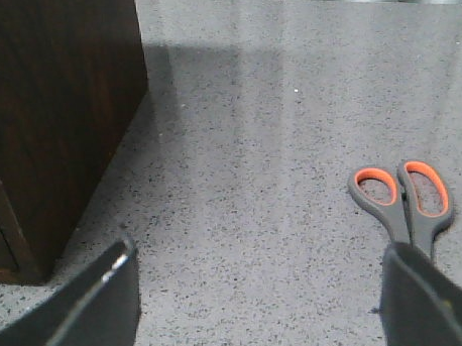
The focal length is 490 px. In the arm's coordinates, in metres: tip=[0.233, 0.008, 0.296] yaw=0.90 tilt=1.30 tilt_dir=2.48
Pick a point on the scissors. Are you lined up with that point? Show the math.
Scissors: pixel (411, 226)
Where the gripper would land if lowered vertically: below the picture
Offset right in the picture ~ 0.098 m
Offset up in the picture ~ 0.177 m
Picture right, in the arm's axes = (cos(yaw), sin(yaw)) = (cos(0.90), sin(0.90)) = (0.622, 0.783)
Picture up, in the arm's axes = (-sin(yaw), cos(yaw)) = (-0.783, 0.622)
Move = offset right * picture right + offset up * picture up = 0.098 * (0.622, 0.783) + 0.177 * (-0.783, 0.622) = (-0.078, 0.187) m
New position = tip + move = (0.233, 0.008) + (-0.078, 0.187) = (0.155, 0.195) m
Distance to move = sqrt((-0.078)**2 + 0.187**2) = 0.203 m
Lined up (within 0.02 m)? 0.203 >= 0.02, so no
